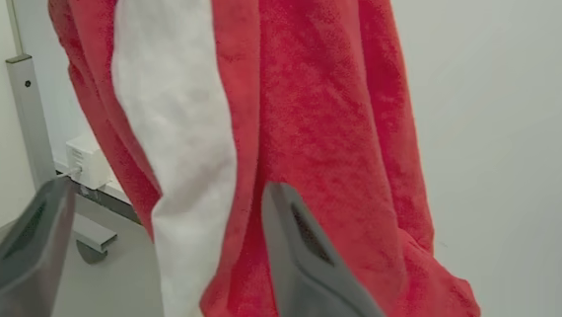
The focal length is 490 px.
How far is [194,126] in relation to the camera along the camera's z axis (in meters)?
0.108

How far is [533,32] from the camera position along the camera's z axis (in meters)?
0.503

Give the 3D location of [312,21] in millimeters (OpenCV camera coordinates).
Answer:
(7, -34, 125)

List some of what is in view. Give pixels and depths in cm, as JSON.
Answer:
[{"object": "garment", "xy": [295, 67], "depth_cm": 12.7}]

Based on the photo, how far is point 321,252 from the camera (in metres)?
0.093

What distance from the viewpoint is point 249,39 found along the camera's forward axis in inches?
4.39

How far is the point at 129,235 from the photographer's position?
36.79 inches

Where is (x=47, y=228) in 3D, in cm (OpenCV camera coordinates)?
(-4.4, 1.3, 8.4)

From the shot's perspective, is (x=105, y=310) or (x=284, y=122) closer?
(x=284, y=122)

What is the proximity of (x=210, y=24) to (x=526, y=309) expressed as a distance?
2.058 ft

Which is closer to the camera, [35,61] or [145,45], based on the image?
[145,45]

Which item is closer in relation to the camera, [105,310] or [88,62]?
[88,62]

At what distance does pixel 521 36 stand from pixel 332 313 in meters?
0.500

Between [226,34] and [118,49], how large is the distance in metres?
0.026

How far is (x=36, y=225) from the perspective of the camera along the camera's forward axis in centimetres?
8.4

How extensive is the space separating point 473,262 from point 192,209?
58.3 cm

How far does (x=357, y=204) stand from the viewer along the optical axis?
139 millimetres

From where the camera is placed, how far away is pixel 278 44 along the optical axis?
0.415 ft
